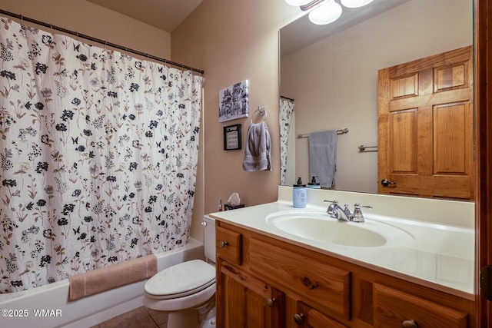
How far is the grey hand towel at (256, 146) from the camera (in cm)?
145.1
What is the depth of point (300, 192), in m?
1.199
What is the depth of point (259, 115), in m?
1.500
